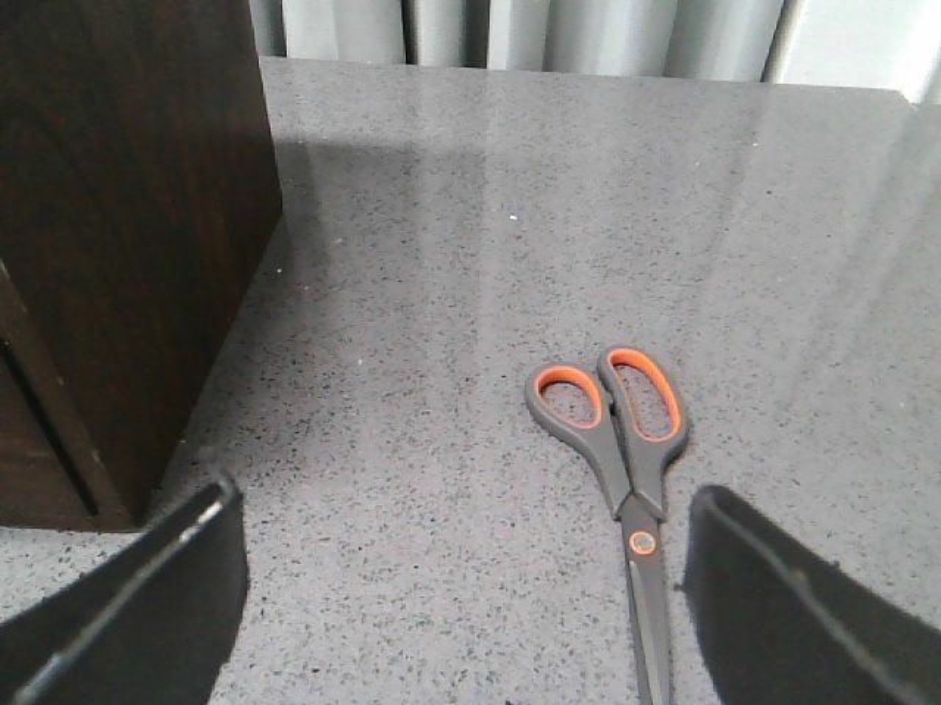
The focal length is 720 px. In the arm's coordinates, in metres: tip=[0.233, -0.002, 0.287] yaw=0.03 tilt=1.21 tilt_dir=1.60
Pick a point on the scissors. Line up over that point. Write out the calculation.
Scissors: pixel (628, 461)
Spot straight below the gripper: below the image
Error right in the image ≈ 0.069 m
Error up in the image ≈ 0.146 m
Image right, in the arm's axes = (cos(yaw), sin(yaw)) = (cos(0.03), sin(0.03)) = (1.000, 0.030)
Image up, in the arm's axes = (-sin(yaw), cos(yaw)) = (-0.030, 1.000)
Move = error right · image right + error up · image up = 0.069 · (1.000, 0.030) + 0.146 · (-0.030, 1.000) = (0.065, 0.148) m
New position = tip + move = (0.233, -0.002) + (0.065, 0.148) = (0.298, 0.146) m
Length of the move = √(0.065² + 0.148²) = 0.162 m
Lined up before the move (within 0.02 m)? 0.162 ≥ 0.02, so no
